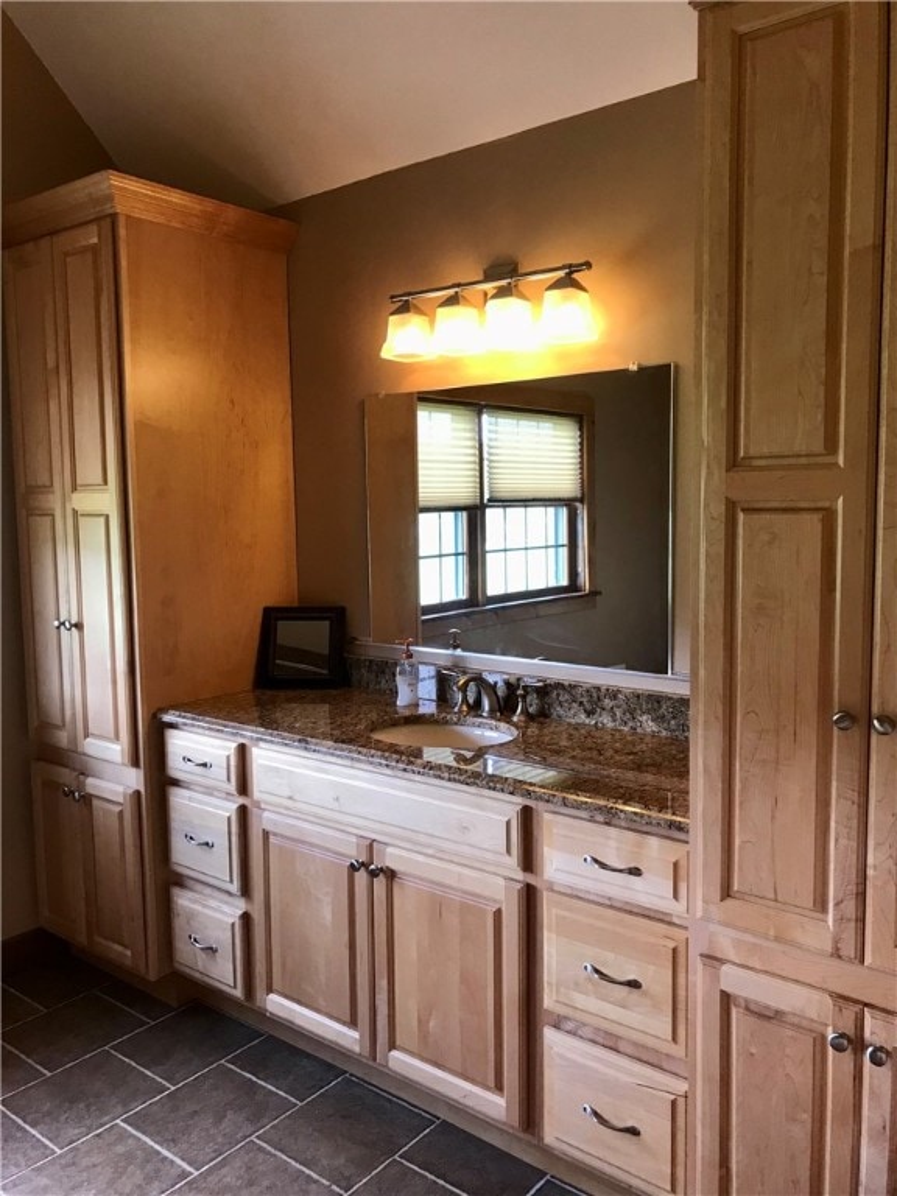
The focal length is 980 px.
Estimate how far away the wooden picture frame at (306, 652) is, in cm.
301.6
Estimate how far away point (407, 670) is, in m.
2.74
